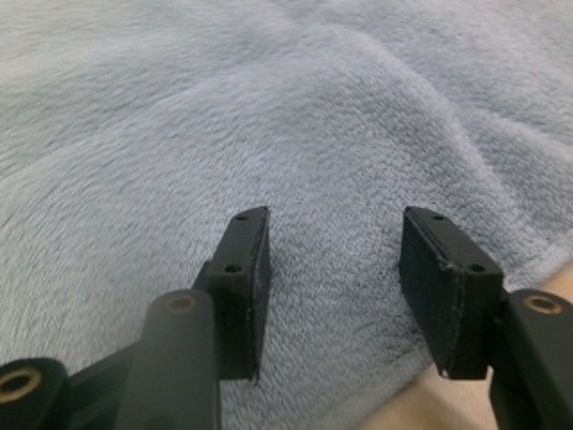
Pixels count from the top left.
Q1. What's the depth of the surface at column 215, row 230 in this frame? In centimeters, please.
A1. 12.6 centimeters

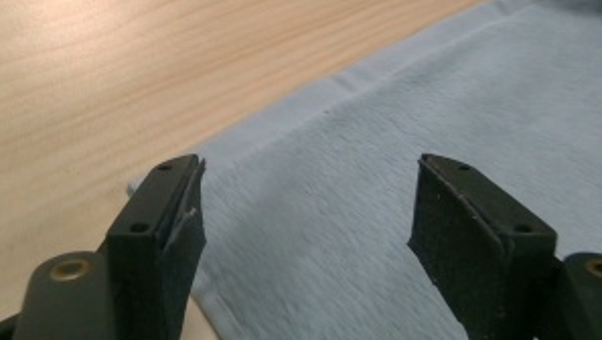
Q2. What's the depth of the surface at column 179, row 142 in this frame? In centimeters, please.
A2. 16.3 centimeters

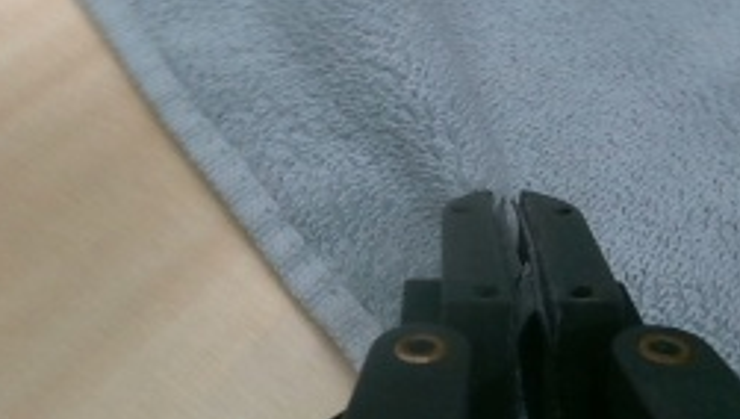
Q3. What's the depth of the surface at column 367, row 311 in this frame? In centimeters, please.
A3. 10.5 centimeters

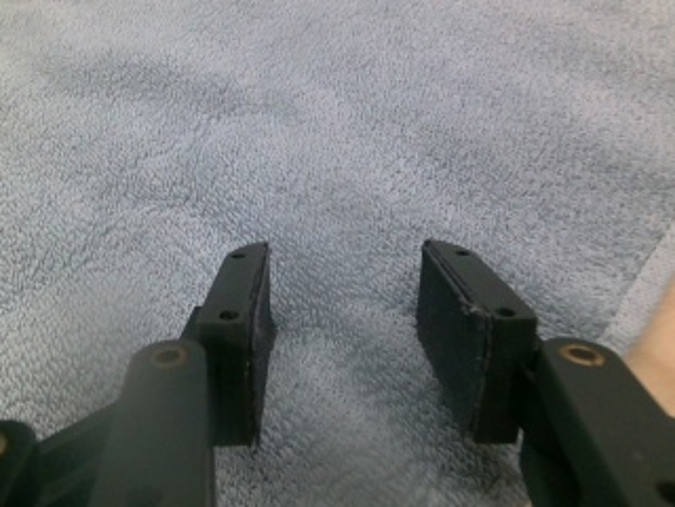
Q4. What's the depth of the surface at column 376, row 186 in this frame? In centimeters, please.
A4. 15.5 centimeters

